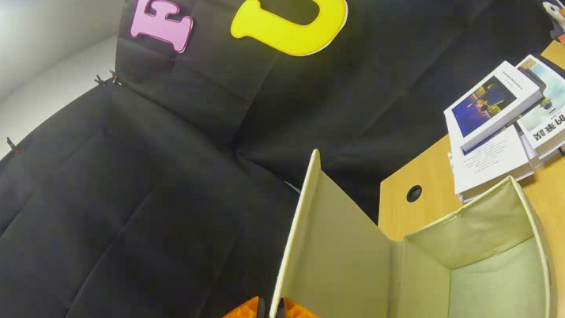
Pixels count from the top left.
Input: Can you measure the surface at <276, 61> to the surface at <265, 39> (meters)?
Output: Around 0.094 meters.
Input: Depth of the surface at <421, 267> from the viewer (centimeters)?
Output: Around 30.6 centimeters.
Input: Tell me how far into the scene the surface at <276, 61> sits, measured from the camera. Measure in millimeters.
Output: Around 786 millimeters.
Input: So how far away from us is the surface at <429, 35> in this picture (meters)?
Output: Around 0.552 meters.
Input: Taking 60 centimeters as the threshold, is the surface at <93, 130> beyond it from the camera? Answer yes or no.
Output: Yes.
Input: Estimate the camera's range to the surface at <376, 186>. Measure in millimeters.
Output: Around 954 millimeters.
